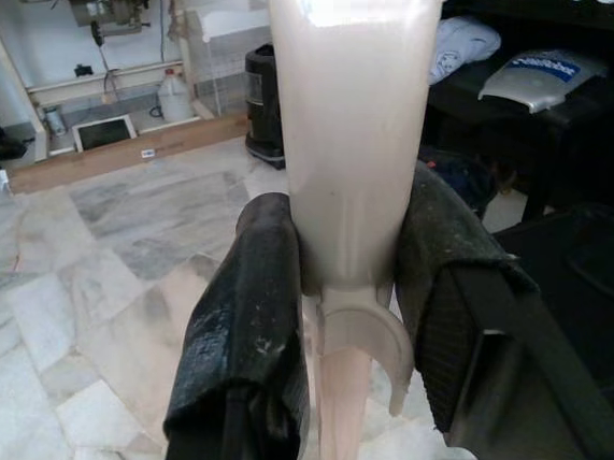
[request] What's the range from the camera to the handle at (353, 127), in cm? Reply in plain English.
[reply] The camera is 6.3 centimetres from the handle at (353, 127).
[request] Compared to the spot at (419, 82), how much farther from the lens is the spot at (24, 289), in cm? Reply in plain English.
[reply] 114.1 centimetres.
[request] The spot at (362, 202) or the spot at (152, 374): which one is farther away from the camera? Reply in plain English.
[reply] That's the spot at (152, 374).
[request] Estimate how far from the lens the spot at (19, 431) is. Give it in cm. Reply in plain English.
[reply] That's 88.2 centimetres.
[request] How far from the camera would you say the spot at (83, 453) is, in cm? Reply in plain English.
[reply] It's roughly 84.5 centimetres from the lens.
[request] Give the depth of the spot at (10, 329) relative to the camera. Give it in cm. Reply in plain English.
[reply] Its depth is about 109.0 centimetres.
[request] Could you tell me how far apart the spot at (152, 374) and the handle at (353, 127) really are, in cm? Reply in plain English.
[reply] ~102.4 centimetres
